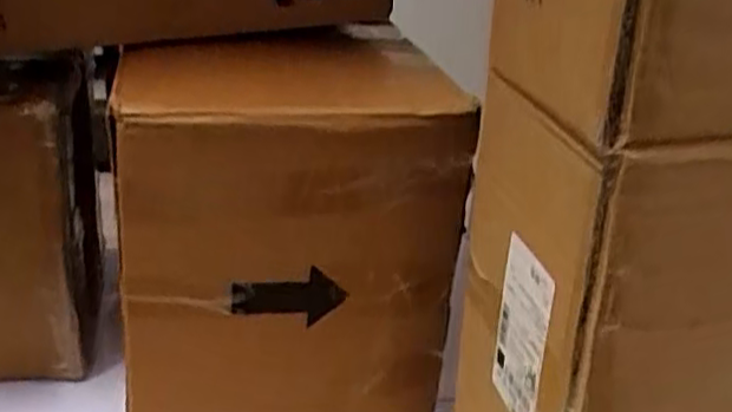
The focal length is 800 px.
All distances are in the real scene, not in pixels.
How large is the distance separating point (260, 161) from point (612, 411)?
32.9cm

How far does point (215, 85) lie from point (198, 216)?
16.0 centimetres

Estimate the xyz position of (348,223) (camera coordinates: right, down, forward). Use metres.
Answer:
(-0.015, 0.015, 0.699)

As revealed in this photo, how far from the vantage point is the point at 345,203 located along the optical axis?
2.266ft

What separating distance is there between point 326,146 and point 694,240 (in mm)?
301

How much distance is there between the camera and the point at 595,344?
0.479 m

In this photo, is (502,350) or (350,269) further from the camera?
(350,269)

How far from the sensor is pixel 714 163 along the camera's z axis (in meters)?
0.455

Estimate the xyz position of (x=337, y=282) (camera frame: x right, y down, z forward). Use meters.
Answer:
(-0.026, 0.070, 0.726)

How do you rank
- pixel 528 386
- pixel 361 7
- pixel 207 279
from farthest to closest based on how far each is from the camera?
pixel 361 7
pixel 207 279
pixel 528 386

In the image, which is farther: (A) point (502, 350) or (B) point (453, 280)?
(B) point (453, 280)

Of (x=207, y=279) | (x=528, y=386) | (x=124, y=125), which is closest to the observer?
(x=528, y=386)

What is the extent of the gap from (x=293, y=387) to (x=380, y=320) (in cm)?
10.5

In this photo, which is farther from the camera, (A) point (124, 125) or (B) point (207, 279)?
(B) point (207, 279)

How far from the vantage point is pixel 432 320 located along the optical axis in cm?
76.3

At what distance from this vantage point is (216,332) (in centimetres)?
71.6

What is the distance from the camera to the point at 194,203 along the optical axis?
66.6 cm

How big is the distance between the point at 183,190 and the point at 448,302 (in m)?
0.272

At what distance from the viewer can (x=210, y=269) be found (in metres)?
0.693

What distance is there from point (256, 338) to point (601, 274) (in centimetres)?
36.2

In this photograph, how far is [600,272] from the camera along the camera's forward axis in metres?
0.455

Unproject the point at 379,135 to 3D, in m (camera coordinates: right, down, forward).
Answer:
(0.011, -0.059, 0.668)

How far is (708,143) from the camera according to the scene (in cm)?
44.7
